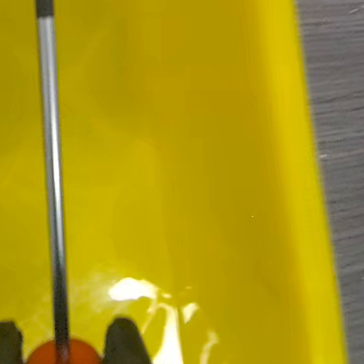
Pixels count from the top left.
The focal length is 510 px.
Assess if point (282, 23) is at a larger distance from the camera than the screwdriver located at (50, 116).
Yes.

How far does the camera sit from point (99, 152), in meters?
Approx. 0.178 m.

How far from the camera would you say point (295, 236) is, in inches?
Approx. 5.3 in.

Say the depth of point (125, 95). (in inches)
Approx. 7.1 in.

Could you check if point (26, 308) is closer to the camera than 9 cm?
No.

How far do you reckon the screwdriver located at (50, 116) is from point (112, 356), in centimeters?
Approx. 3.4 cm.

